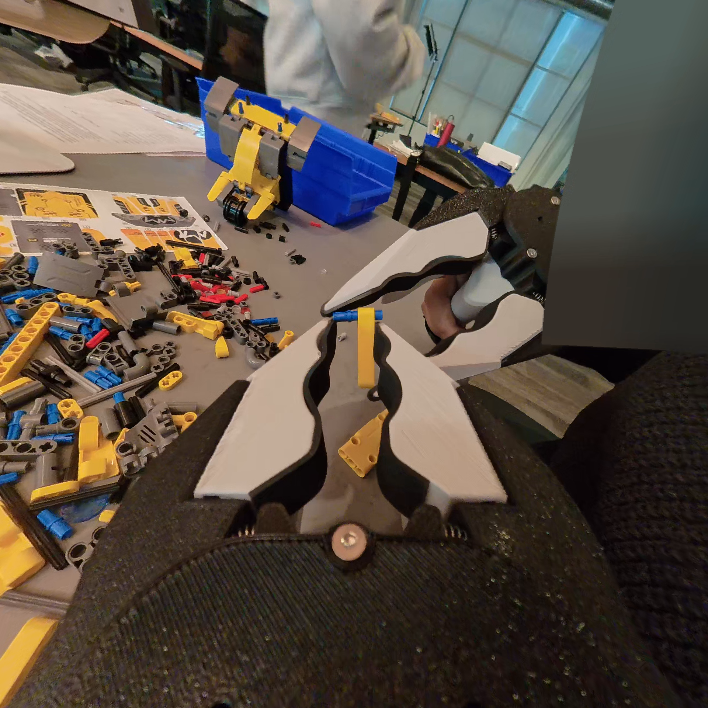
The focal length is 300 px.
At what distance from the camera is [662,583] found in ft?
0.377

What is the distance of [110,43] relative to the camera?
2.648 meters

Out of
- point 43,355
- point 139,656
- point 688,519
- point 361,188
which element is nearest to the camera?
point 139,656

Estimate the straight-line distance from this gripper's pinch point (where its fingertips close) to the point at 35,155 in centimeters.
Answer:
44.2

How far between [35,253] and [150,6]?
0.284 meters

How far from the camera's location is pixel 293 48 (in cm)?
71.6

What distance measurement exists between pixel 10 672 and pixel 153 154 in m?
0.566

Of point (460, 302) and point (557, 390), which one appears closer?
point (460, 302)

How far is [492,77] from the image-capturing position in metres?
4.947

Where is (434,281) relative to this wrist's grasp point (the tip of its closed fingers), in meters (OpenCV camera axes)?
(0.059, -0.039, 0.065)

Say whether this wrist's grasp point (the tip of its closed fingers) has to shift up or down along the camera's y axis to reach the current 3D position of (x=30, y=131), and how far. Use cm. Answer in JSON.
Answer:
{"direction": "up", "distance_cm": 26.0}

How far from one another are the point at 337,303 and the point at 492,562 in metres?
0.115

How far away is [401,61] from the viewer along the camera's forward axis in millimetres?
727

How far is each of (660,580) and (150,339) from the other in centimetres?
29.8

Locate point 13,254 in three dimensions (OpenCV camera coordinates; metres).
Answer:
(-0.256, -0.075, 0.224)

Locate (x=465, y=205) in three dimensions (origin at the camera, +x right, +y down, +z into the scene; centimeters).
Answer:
(6.1, -8.2, 16.4)

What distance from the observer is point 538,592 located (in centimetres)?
4.6

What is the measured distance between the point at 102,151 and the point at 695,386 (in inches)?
24.78

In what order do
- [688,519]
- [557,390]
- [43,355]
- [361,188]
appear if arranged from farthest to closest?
[557,390]
[361,188]
[43,355]
[688,519]

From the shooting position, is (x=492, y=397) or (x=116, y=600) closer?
(x=116, y=600)

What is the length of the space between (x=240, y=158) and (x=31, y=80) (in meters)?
3.872

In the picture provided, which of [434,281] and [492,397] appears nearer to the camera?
[434,281]

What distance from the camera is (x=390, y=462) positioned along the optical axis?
7.1cm

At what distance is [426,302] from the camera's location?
222mm

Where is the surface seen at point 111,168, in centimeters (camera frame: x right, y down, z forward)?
(-30.3, -23.2, 37.2)

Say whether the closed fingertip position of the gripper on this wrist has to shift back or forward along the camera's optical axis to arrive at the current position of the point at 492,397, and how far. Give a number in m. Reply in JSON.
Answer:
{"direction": "forward", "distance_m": 0.284}

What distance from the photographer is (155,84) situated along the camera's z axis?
3.245 m
